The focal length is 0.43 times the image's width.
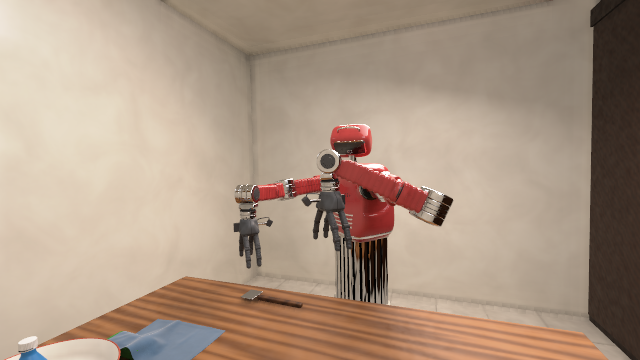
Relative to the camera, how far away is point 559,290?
7.877ft

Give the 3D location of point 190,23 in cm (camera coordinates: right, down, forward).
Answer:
(-112.9, -136.4, 248.1)

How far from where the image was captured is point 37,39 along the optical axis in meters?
1.497

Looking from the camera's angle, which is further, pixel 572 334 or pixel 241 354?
pixel 572 334

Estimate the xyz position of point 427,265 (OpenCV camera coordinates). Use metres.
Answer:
(1.041, 0.828, 2.755)

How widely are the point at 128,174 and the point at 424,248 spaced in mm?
2559

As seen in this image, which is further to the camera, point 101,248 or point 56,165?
point 101,248

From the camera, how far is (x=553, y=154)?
2369 millimetres

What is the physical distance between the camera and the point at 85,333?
856mm

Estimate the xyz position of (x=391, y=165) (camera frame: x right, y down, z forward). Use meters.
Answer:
(0.710, -0.144, 2.826)

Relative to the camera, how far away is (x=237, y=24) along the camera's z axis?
2.591 metres

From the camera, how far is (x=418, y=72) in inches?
106.22

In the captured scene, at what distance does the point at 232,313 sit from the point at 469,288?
244.2cm

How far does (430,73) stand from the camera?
104.82 inches

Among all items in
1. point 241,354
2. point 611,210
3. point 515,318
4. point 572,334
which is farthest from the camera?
point 515,318

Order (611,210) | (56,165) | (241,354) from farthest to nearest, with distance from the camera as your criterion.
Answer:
(611,210) > (56,165) > (241,354)

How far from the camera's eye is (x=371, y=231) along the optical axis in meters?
1.267

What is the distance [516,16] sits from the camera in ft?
7.909

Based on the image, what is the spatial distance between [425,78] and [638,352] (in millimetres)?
2426

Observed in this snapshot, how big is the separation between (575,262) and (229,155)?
3254 mm

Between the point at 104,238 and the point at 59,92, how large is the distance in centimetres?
89.0

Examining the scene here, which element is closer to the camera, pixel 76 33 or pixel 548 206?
pixel 76 33

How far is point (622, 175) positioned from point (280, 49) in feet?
10.166
